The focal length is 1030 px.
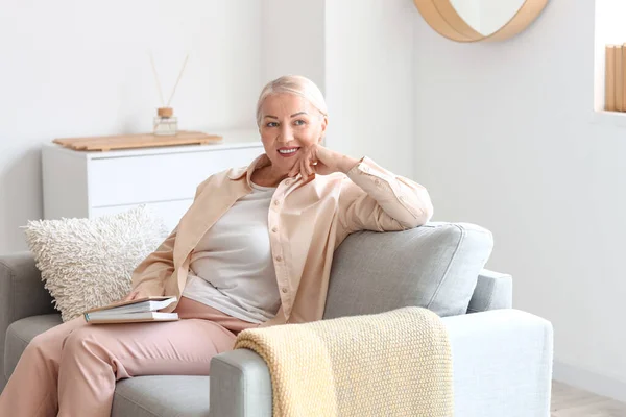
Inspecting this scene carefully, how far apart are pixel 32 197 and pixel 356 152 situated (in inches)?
52.9

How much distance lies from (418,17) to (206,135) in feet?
3.35

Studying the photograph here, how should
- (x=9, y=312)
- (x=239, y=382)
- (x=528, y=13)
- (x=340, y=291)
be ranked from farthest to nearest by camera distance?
(x=528, y=13) → (x=9, y=312) → (x=340, y=291) → (x=239, y=382)

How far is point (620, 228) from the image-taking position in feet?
11.4

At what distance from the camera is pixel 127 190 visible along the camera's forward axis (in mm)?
3885

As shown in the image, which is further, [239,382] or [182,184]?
[182,184]

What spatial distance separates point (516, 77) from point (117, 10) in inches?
65.1

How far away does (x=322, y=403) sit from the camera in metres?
2.09

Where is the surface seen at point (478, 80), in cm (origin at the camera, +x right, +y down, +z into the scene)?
(64, -50, 402)

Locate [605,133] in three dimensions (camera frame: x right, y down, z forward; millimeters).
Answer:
(987, -252, 3480)

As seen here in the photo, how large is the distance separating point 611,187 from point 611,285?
0.34m

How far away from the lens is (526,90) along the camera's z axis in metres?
3.79

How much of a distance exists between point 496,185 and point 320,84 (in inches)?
32.9

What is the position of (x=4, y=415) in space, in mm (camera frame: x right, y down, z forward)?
(-740, 497, 2477)

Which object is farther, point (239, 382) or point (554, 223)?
point (554, 223)

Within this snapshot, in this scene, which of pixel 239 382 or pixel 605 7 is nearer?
pixel 239 382

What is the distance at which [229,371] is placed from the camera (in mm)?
2021

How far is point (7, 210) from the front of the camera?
4121 millimetres

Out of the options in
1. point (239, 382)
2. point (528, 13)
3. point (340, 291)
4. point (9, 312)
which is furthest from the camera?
point (528, 13)

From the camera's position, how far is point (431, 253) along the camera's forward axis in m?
2.40

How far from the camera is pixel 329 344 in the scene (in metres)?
2.12

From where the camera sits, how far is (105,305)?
105 inches

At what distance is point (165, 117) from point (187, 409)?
7.07 ft
